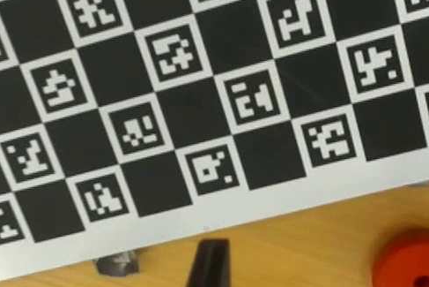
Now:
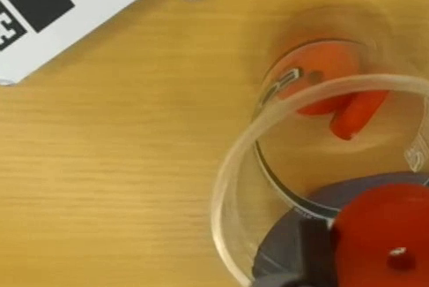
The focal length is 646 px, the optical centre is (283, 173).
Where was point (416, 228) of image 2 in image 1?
out of view
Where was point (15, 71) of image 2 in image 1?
out of view
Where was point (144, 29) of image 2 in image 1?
[56, 282]
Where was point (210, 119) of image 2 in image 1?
out of view
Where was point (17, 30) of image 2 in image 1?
out of view
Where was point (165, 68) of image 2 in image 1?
out of view
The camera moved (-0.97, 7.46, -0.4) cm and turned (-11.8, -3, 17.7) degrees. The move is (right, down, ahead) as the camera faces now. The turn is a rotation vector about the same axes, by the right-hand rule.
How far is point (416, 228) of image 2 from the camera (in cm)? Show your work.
Match in image 1: out of view, so can't triangulate
Depth ~ 16.0 cm
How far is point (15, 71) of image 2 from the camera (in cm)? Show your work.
Match in image 1: out of view, so can't triangulate
Depth ~ 26.0 cm
